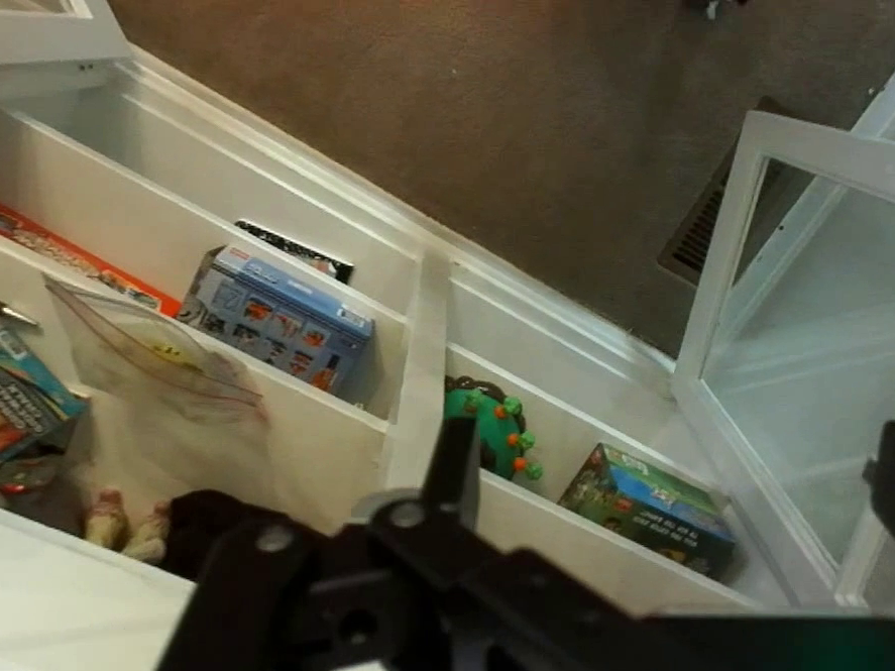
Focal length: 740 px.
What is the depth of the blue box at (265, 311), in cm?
81.4
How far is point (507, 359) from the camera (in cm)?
131.0
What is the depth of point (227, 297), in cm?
84.2
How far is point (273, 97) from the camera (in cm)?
119.1
